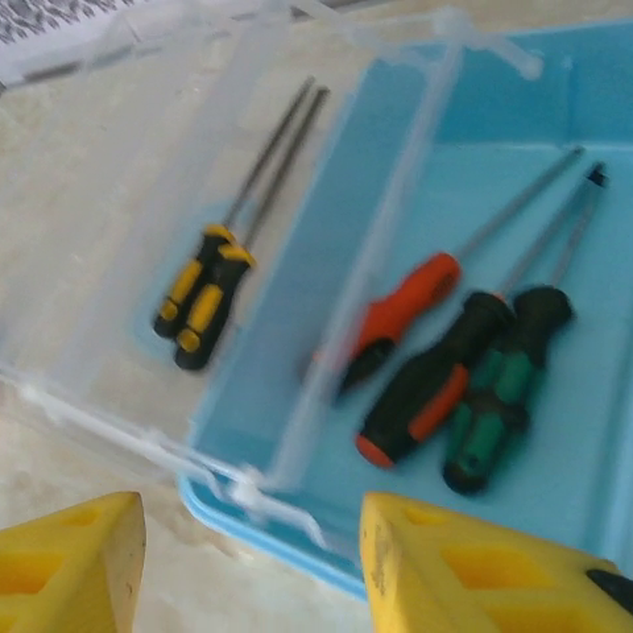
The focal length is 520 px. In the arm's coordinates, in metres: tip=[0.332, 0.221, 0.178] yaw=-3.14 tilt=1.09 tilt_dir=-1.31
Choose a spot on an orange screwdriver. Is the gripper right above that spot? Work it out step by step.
Orange screwdriver: at (435, 277)
Going straight down, the gripper lands at: (418, 596)
Offset right in the picture ≈ 0.038 m
Offset up in the picture ≈ 0.142 m
Picture right, in the arm's axes = (cos(yaw), sin(yaw)) = (cos(-3.14), sin(-3.14)) = (-1.000, -0.002)
Picture up, in the arm's axes = (-sin(yaw), cos(yaw)) = (0.002, -1.000)
Move = offset right * picture right + offset up * picture up = 0.038 * (-1.000, -0.002) + 0.142 * (0.002, -1.000) = (-0.038, -0.142) m
Target = tip + move = (0.332, 0.221) + (-0.038, -0.142) = (0.294, 0.079) m
Length of the move = sqrt((-0.038)^2 + (-0.142)^2) = 0.147 m
Lined up (within 0.02 m)? 0.147 >= 0.02, so no
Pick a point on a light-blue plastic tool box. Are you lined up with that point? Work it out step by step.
Light-blue plastic tool box: at (431, 131)
Going straight down, the gripper lands at: (418, 596)
Offset right in the picture ≈ 0.052 m
Offset up in the picture ≈ 0.179 m
Picture right, in the arm's axes = (cos(yaw), sin(yaw)) = (cos(-3.14), sin(-3.14)) = (-1.000, -0.002)
Picture up, in the arm's axes = (-sin(yaw), cos(yaw)) = (0.002, -1.000)
Move = offset right * picture right + offset up * picture up = 0.052 * (-1.000, -0.002) + 0.179 * (0.002, -1.000) = (-0.052, -0.179) m
Target = tip + move = (0.332, 0.221) + (-0.052, -0.179) = (0.280, 0.042) m
Length of the move = sqrt((-0.052)^2 + (-0.179)^2) = 0.186 m
Lined up (within 0.02 m)? 0.186 >= 0.02, so no
